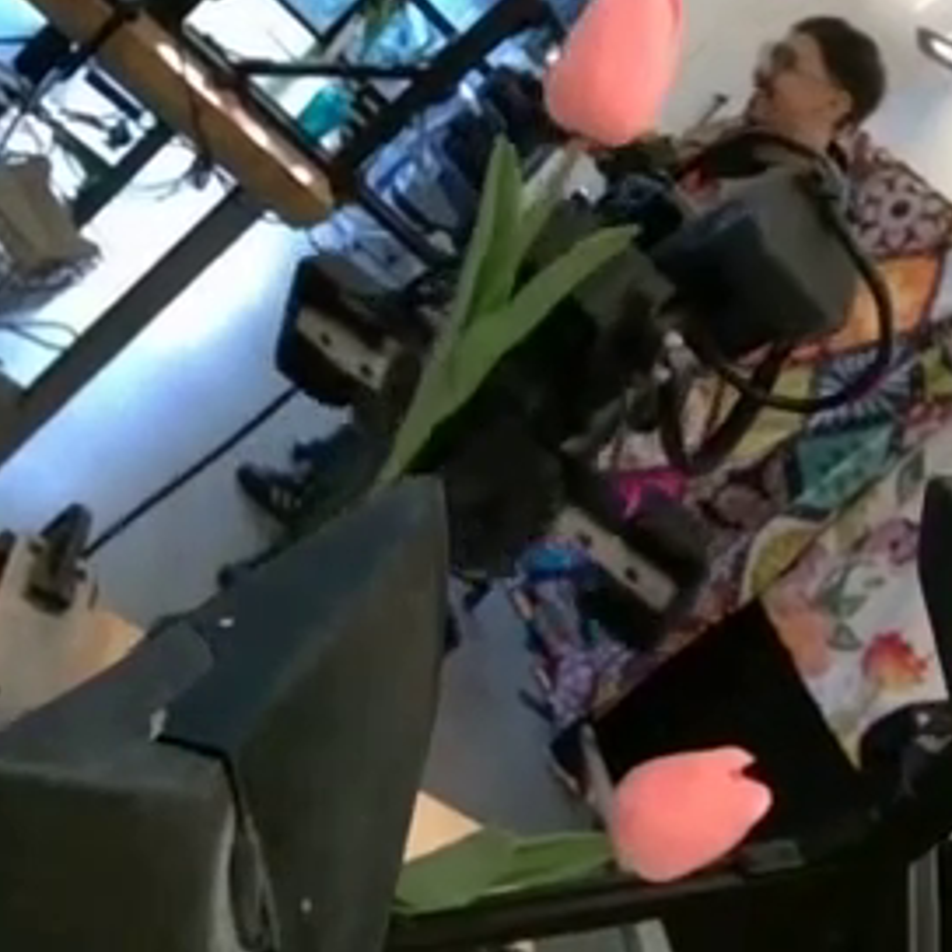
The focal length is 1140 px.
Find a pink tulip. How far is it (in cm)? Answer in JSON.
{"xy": [691, 803], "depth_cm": 33.4}
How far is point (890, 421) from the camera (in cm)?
286.7
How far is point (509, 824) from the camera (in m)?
2.515
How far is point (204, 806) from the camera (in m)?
0.055
